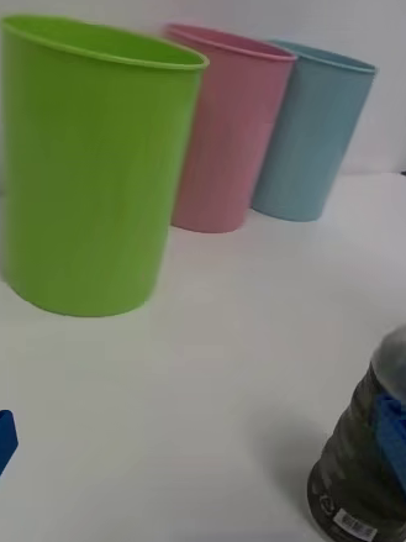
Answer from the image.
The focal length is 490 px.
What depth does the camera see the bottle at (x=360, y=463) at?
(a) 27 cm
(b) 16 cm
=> a
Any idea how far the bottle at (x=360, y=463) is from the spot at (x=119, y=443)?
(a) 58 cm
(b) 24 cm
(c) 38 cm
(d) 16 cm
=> d
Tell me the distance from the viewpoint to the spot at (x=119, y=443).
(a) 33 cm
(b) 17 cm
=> a
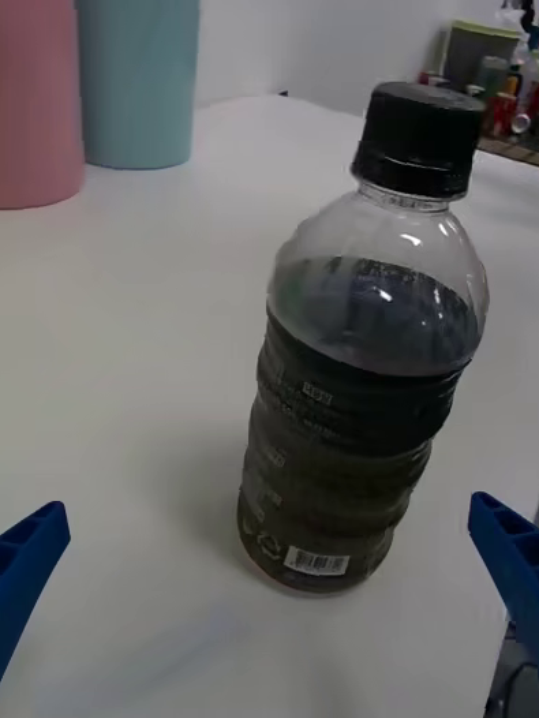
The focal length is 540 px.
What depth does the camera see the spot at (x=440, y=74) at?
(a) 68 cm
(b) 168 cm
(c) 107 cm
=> b
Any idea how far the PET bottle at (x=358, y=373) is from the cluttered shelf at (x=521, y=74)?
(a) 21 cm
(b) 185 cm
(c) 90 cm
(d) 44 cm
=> b
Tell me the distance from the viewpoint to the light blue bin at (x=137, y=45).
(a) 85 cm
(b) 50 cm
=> b
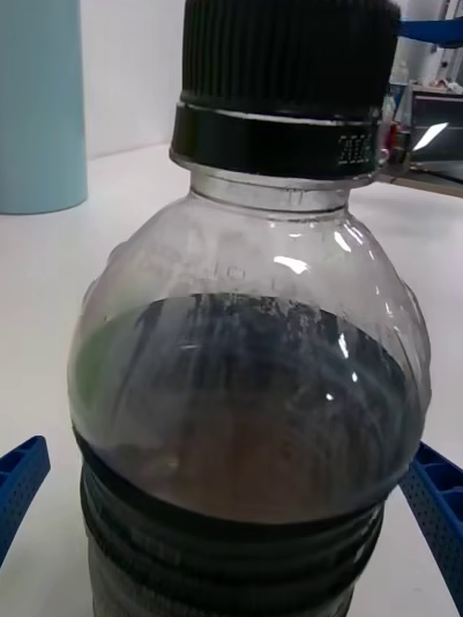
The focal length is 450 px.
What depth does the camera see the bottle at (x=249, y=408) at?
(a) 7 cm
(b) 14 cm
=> a
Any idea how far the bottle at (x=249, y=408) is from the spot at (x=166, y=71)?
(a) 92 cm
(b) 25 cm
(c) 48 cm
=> a
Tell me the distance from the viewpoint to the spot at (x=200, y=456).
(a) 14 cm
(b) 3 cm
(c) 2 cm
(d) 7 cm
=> d
